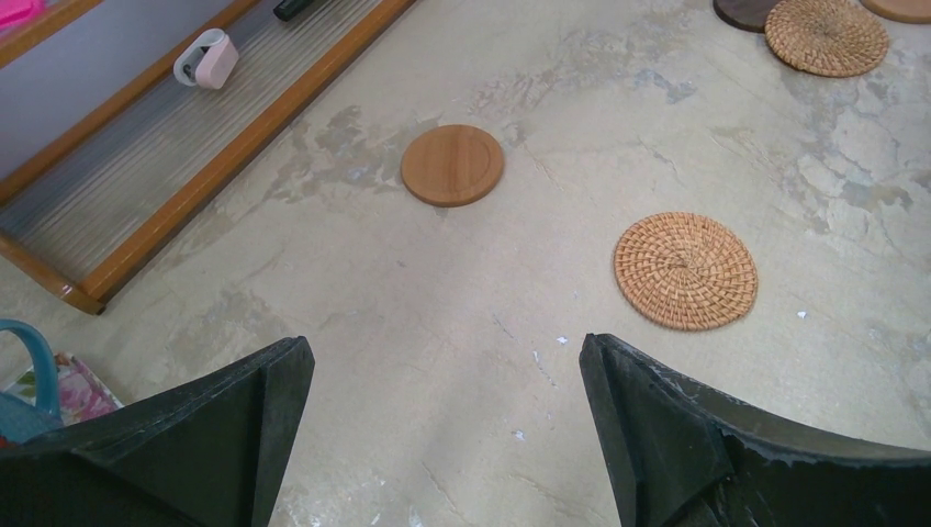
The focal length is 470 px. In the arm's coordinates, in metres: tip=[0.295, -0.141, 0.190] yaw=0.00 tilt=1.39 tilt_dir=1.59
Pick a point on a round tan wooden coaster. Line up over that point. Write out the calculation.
Round tan wooden coaster: at (453, 158)
Spot straight below the gripper: (494, 454)
Error right in the image: about -0.028 m
Error up in the image: about 0.244 m
Image right, in the arm's axes = (cos(yaw), sin(yaw)) = (cos(0.00), sin(0.00)) = (1.000, 0.000)
Image up, in the arm's axes = (-sin(yaw), cos(yaw)) = (0.000, 1.000)
Move = error right * image right + error up * image up = -0.028 * (1.000, 0.000) + 0.244 * (0.000, 1.000) = (-0.028, 0.244) m
Goal = tip + move = (0.295, -0.141) + (-0.028, 0.244) = (0.267, 0.103) m
Distance to move = sqrt((-0.028)^2 + 0.244^2) = 0.246 m
Already lined up (within 0.02 m)? 0.246 >= 0.02, so no
